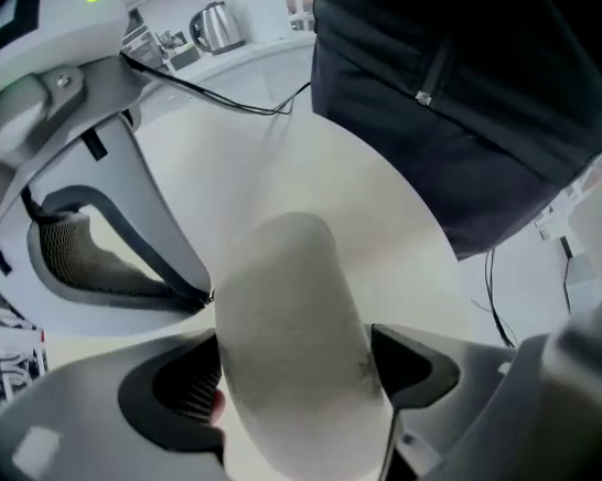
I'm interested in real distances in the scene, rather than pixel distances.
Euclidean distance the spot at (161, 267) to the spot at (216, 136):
18.4 centimeters
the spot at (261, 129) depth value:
17.4 centimeters
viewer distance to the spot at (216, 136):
18.2 centimeters
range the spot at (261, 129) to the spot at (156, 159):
18.1 centimeters
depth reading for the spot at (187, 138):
19.4 centimeters
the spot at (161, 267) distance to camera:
7.8 centimeters
